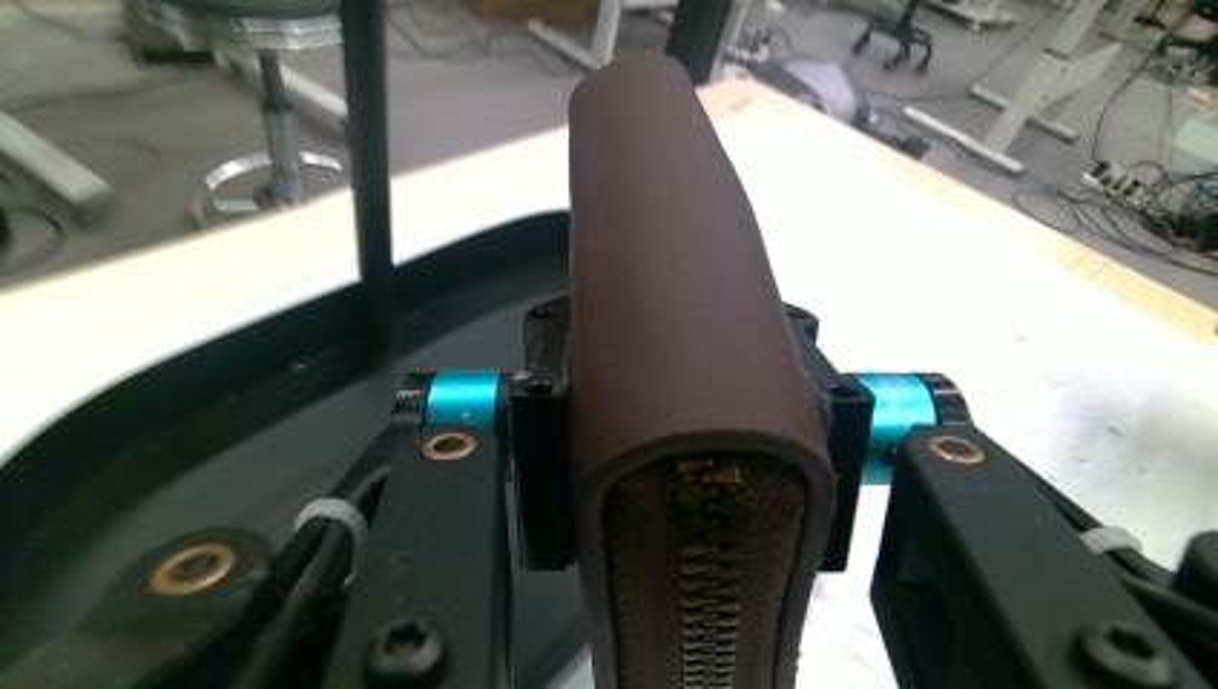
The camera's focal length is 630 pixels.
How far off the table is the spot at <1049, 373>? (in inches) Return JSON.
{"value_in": 0.0}

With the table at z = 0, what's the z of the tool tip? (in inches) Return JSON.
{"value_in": 4.6}

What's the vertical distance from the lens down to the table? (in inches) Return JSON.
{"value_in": 7.8}

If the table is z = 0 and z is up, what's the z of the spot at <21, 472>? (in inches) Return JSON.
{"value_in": 1.3}

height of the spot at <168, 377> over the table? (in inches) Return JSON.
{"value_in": 1.4}

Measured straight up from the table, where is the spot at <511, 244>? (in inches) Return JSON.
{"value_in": 1.1}

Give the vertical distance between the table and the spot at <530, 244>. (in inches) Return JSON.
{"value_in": 1.0}

